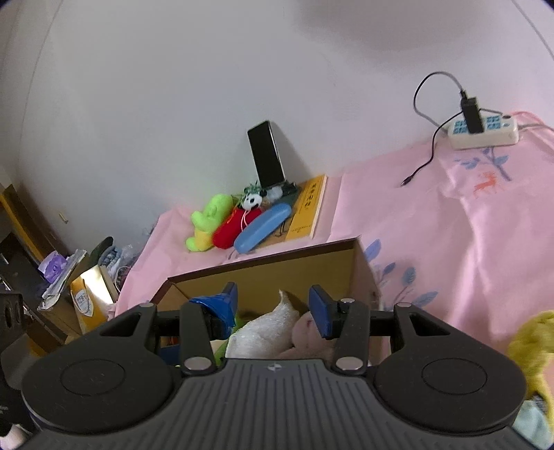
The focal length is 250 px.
<question>How far is the spot at pixel column 454, row 97 from where the picture was taken, in m?</question>
<answer>0.423</answer>
<question>Which is the more distant of the spot at pixel column 418, row 339 and the spot at pixel column 63, row 190?</question>
<answer>spot at pixel column 63, row 190</answer>
<question>Please tell me whether the spot at pixel column 496, row 215 or the spot at pixel column 254, row 63 is farther from the camera.</question>
<answer>spot at pixel column 254, row 63</answer>
